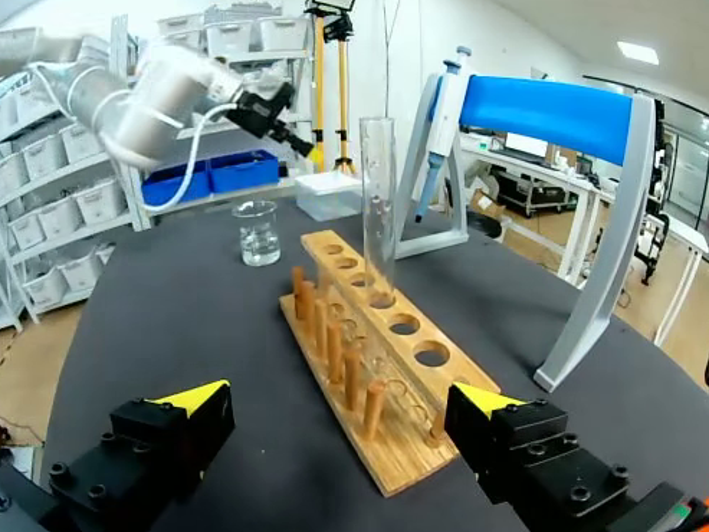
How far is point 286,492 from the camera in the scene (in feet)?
0.53

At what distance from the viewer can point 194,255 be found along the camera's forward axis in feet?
1.55

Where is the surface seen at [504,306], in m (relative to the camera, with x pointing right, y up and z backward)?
(0.186, -0.049, -0.343)

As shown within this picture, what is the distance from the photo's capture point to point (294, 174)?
192.8cm

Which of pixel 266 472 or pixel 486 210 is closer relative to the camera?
pixel 266 472

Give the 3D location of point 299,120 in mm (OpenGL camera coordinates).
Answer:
(-331, 913, -1719)

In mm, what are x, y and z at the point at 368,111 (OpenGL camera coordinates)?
(134, 1332, -2378)

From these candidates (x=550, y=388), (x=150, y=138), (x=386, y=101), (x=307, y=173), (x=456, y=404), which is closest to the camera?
(x=456, y=404)

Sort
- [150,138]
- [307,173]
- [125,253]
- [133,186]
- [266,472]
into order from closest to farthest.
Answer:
1. [266,472]
2. [150,138]
3. [125,253]
4. [133,186]
5. [307,173]

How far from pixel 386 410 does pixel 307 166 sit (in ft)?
7.27

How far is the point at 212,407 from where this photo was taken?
0.09 m

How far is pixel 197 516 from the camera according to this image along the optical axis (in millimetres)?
133

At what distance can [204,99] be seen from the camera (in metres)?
0.39

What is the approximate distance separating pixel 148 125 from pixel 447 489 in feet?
1.55

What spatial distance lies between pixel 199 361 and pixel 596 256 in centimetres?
38.0

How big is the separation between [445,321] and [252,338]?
0.690 feet

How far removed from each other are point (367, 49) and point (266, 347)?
8.687 ft

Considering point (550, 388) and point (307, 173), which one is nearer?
point (550, 388)

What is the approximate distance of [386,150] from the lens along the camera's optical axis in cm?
16.2

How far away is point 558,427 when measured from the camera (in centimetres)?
6.1

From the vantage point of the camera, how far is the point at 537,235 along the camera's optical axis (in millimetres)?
1983

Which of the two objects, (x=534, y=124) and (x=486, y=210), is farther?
(x=486, y=210)

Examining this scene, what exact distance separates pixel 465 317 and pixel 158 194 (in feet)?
5.74
